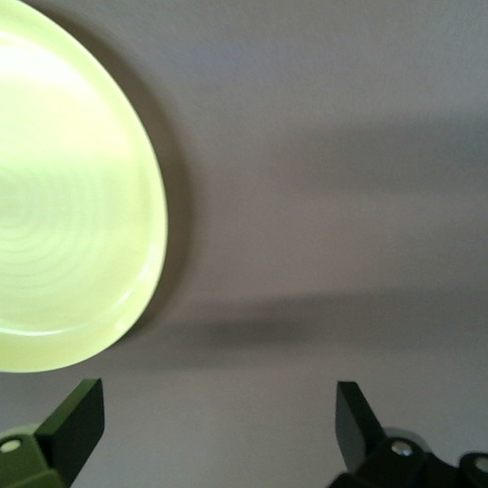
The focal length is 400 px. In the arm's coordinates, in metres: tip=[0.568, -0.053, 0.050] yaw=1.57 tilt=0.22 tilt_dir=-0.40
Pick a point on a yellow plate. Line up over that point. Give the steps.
Yellow plate: pixel (44, 200)
Spot straight below the gripper: (238, 324)
Offset right in the picture ≈ -0.094 m
Offset up in the picture ≈ 0.070 m
Picture right, in the arm's axes = (cos(yaw), sin(yaw)) = (cos(1.57), sin(1.57)) = (0.001, 1.000)
Picture up, in the arm's axes = (-sin(yaw), cos(yaw)) = (-1.000, 0.001)
Move = offset right * picture right + offset up * picture up = -0.094 * (0.001, 1.000) + 0.070 * (-1.000, 0.001) = (-0.070, -0.094) m
Goal = tip + move = (0.568, -0.053) + (-0.070, -0.094) = (0.498, -0.147) m
Distance to move = sqrt((-0.070)^2 + (-0.094)^2) = 0.117 m
Lined up to begin with (within 0.02 m)? 0.117 >= 0.02, so no
